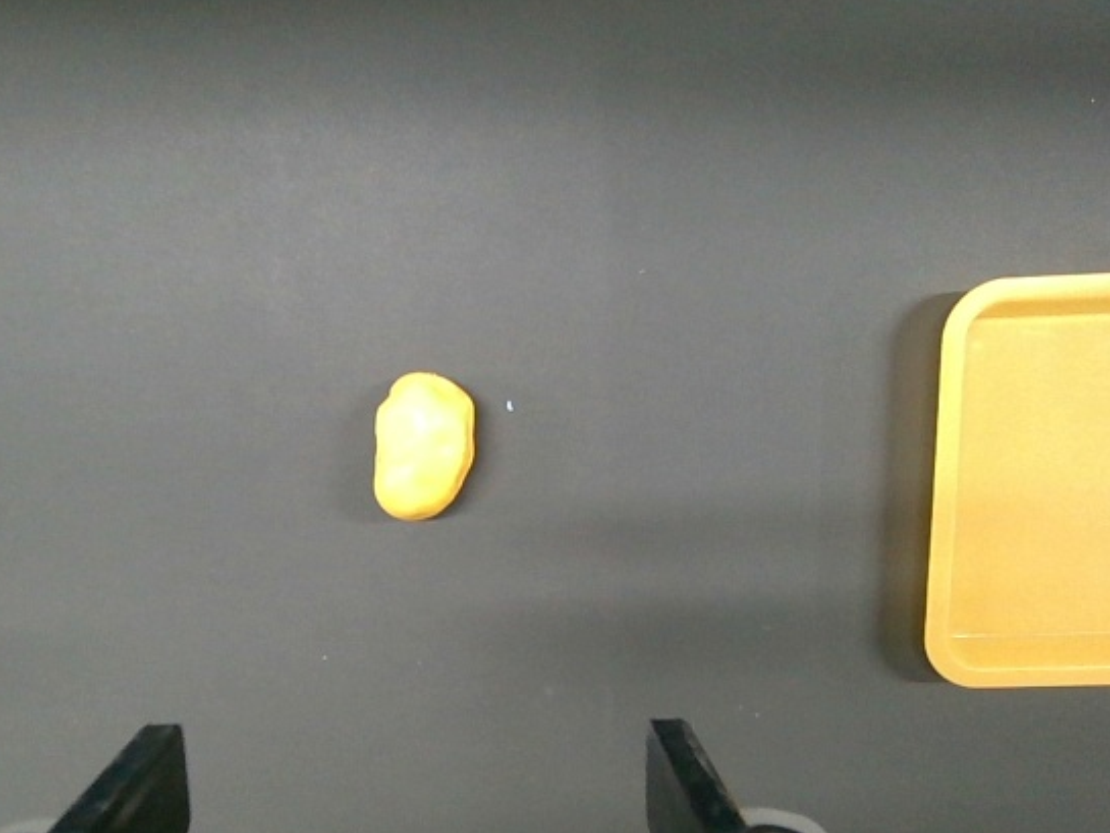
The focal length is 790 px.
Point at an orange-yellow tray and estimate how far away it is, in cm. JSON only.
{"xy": [1021, 548], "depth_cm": 52.1}
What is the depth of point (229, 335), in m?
0.52
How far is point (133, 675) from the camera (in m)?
0.56
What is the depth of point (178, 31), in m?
0.49
